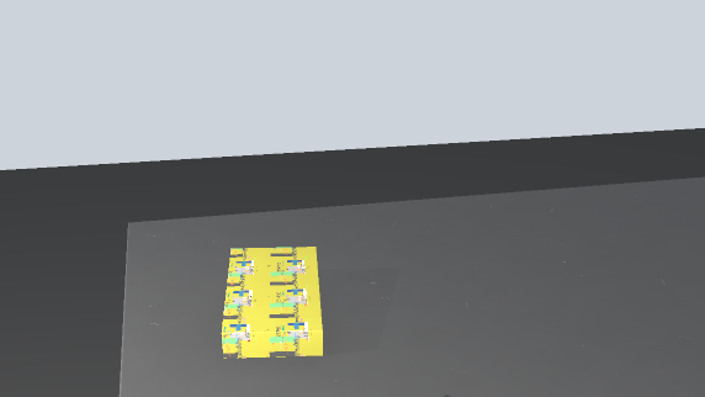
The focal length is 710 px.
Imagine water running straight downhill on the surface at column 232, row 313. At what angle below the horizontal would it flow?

about 9°

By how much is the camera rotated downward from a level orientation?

about 19°

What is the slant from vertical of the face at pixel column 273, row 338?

about 8°

